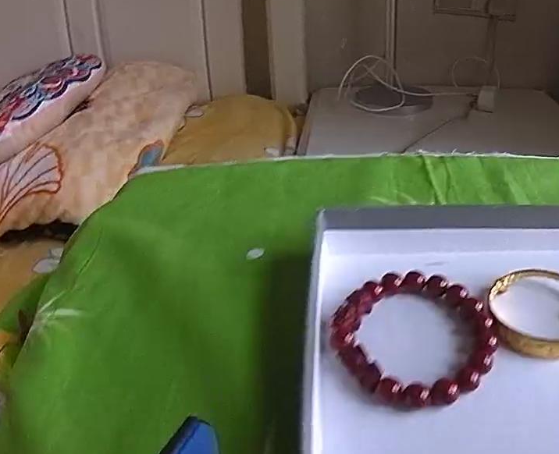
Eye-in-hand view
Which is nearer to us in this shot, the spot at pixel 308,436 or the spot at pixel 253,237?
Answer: Of the spot at pixel 308,436 and the spot at pixel 253,237, the shallower in depth is the spot at pixel 308,436.
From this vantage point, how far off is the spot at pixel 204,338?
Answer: The estimated depth of the spot at pixel 204,338 from the camera is 0.236 metres.
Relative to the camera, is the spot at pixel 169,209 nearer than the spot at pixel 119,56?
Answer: yes
